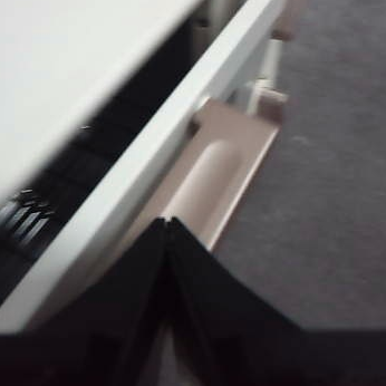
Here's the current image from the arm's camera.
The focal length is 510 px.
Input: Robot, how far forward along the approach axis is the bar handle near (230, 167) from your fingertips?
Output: 1.3 in
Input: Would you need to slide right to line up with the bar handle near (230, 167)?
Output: yes
